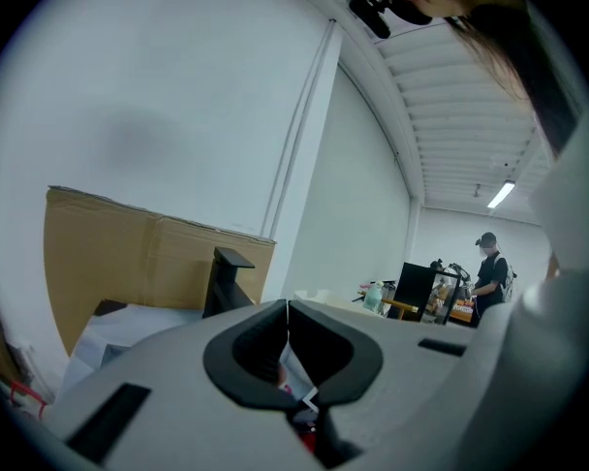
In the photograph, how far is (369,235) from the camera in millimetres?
1521

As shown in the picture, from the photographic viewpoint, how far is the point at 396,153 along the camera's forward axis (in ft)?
6.28

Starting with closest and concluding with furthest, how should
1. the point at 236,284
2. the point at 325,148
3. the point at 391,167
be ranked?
the point at 236,284 → the point at 325,148 → the point at 391,167

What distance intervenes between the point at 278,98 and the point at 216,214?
45.8 centimetres

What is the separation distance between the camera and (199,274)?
0.31 metres

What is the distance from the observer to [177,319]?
0.24m

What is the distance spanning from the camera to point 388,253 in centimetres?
226.0

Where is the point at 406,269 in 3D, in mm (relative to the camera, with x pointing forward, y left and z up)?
(1530, -1371, -430)

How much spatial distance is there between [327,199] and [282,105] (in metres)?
0.63

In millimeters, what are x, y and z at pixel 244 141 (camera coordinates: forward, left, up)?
(358, 141, 268)

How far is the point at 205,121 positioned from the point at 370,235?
5.527ft

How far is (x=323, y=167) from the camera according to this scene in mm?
860

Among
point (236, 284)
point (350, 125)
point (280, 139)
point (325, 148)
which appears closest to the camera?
point (236, 284)

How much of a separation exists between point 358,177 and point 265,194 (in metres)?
1.07

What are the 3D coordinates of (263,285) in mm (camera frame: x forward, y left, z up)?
(434, 94, -156)

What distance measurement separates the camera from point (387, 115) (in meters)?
1.32

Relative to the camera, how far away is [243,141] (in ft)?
1.17

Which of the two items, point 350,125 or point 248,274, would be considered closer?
point 248,274

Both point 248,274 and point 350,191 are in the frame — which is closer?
point 248,274

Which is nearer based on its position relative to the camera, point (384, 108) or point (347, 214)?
point (347, 214)

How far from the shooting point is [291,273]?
0.82 m

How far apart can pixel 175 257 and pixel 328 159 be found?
37.99 inches

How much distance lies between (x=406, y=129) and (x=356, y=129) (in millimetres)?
1301
